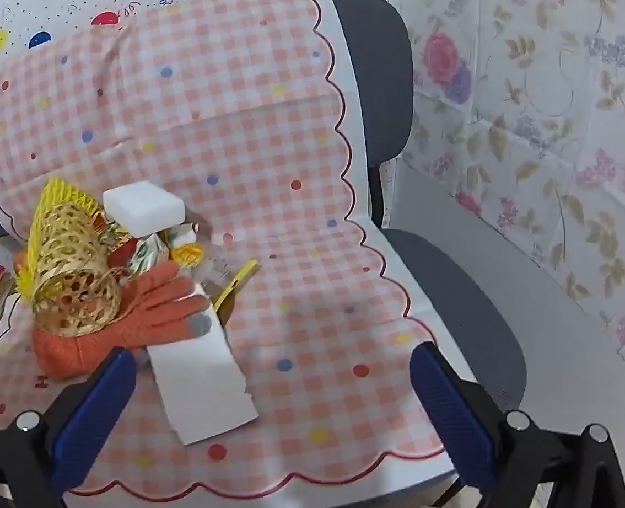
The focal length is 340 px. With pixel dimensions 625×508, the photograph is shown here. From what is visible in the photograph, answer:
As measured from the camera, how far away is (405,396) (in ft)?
0.913

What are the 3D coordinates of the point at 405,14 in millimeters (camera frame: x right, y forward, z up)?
(220, 588, 516)

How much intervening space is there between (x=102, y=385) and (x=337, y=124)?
1.404 feet

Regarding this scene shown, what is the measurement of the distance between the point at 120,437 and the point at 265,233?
34.5 cm

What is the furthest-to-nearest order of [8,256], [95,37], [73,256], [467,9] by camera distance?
[8,256], [467,9], [95,37], [73,256]

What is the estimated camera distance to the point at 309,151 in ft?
1.478

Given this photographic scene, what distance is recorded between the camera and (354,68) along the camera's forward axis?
16.03 inches

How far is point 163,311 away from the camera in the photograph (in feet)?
1.027

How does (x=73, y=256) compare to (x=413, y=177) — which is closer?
(x=73, y=256)

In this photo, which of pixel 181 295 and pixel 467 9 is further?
pixel 467 9

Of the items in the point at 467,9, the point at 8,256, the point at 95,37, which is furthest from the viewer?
the point at 8,256

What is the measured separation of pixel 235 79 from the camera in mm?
386

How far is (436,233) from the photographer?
0.757m

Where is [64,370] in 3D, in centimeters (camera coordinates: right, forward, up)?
(-24.3, 25.7, -11.8)

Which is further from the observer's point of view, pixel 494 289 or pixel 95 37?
pixel 494 289

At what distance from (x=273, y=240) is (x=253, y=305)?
13.6 centimetres

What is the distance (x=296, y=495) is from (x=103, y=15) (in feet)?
2.297

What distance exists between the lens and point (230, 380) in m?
0.290

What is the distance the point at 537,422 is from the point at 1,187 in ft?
3.446

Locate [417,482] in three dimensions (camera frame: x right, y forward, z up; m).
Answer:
(0.093, 0.225, -0.186)

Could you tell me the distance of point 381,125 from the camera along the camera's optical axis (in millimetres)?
446

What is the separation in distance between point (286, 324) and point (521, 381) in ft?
0.853

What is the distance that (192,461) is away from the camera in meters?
0.225
